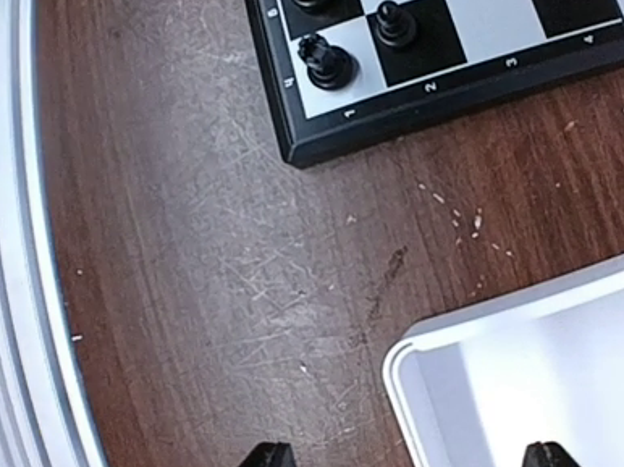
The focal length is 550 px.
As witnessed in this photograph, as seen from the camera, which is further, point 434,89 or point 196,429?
point 196,429

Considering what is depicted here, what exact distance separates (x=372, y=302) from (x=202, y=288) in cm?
7.5

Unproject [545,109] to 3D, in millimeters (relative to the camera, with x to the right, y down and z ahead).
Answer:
(90, -48, 195)

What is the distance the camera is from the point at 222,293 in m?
0.234

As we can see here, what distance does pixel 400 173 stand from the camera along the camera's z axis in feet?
0.695

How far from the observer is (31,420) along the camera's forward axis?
0.268m

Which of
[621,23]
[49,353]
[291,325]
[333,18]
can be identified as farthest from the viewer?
[49,353]

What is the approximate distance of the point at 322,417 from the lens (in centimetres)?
22.1

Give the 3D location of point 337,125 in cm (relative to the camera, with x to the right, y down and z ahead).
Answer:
(0.9, -4.0, 20.3)

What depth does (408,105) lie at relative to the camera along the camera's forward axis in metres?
0.195

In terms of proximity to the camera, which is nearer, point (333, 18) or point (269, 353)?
point (333, 18)

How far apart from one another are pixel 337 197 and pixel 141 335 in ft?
0.370

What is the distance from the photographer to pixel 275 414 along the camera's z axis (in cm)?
22.7

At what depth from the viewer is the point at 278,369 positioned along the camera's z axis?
8.93 inches

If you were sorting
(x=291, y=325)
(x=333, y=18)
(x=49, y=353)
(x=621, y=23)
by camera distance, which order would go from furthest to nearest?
(x=49, y=353) → (x=291, y=325) → (x=333, y=18) → (x=621, y=23)

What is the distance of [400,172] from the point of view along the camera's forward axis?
21.2cm

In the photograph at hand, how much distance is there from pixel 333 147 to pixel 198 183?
68 millimetres

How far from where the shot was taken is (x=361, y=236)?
0.216 meters

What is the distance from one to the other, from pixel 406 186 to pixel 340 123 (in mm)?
36

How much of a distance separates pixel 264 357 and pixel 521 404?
106 millimetres

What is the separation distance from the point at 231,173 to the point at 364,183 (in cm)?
5.8

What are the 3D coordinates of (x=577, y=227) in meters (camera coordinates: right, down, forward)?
(0.101, -0.001, 0.192)

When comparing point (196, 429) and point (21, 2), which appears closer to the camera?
point (196, 429)
